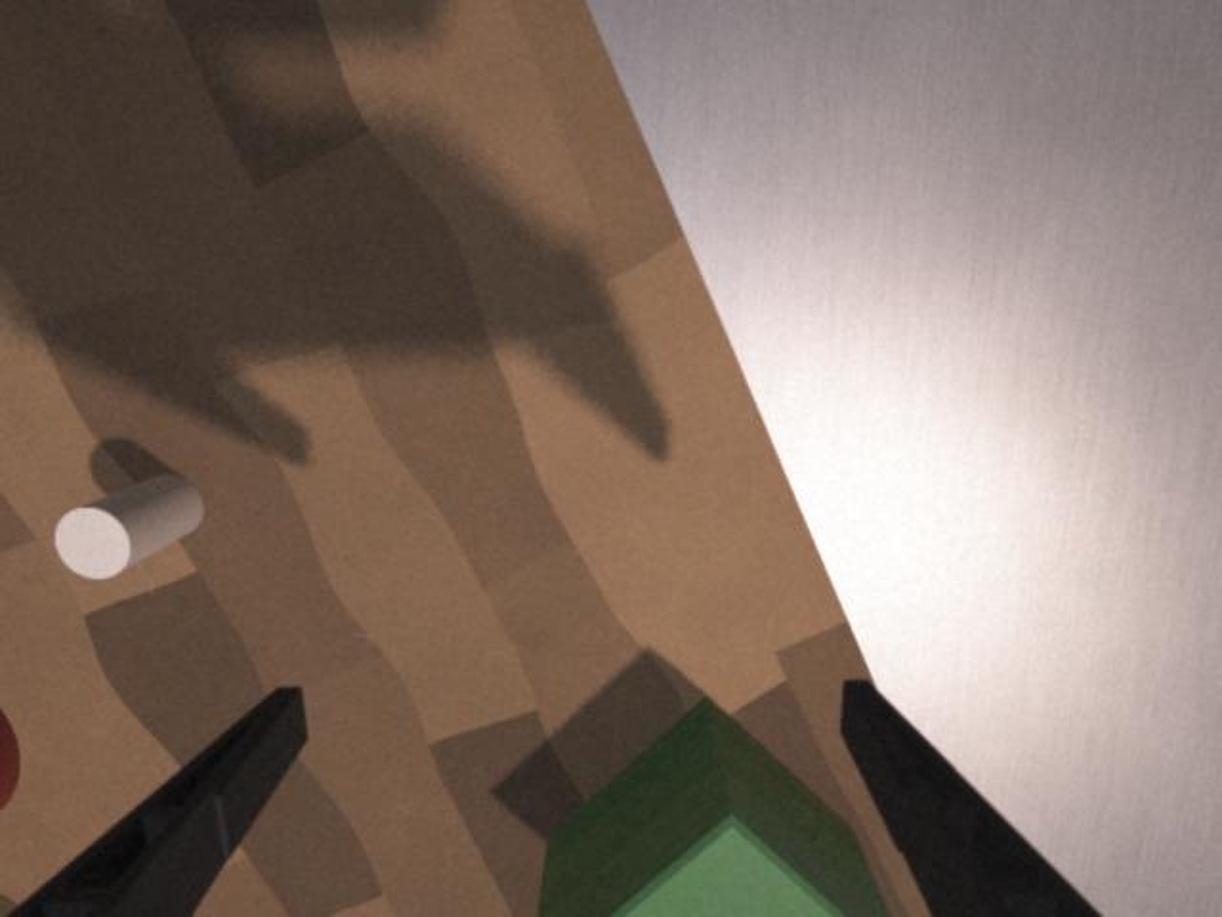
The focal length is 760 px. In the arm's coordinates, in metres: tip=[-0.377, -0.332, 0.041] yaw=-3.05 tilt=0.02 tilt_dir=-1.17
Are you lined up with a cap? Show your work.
Cap: at (128, 526)
Going straight down, the gripper lands at: (591, 541)
Error right in the picture ≈ -0.097 m
Error up in the picture ≈ 0.014 m
Picture right, in the arm's axes = (cos(yaw), sin(yaw)) = (cos(-3.05), sin(-3.05)) = (-0.996, -0.091)
Picture up, in the arm's axes = (-sin(yaw), cos(yaw)) = (0.091, -0.996)
Move = error right × picture right + error up × picture up = -0.097 × (-0.996, -0.091) + 0.014 × (0.091, -0.996) = (0.098, -0.005) m
Target = tip + move = (-0.377, -0.332) + (0.098, -0.005) = (-0.279, -0.337) m
Length of the move = √(0.098² + (-0.005)²) = 0.098 m
Lined up (within 0.02 m)? 0.098 ≥ 0.02, so no
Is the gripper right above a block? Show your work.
Block: at (705, 837)
Going straight down, the gripper lands at: (591, 541)
Error right in the picture ≈ 0.024 m
Error up in the picture ≈ -0.047 m
Picture right, in the arm's axes = (cos(yaw), sin(yaw)) = (cos(-3.05), sin(-3.05)) = (-0.996, -0.091)
Picture up, in the arm's axes = (-sin(yaw), cos(yaw)) = (0.091, -0.996)
Move = error right × picture right + error up × picture up = 0.024 × (-0.996, -0.091) + (-0.047) × (0.091, -0.996) = (-0.028, 0.045) m
Target = tip + move = (-0.377, -0.332) + (-0.028, 0.045) = (-0.405, -0.287) m
Length of the move = √((-0.028)² + 0.045²) = 0.053 m
Lined up (within 0.02 m)? 0.053 ≥ 0.02, so no
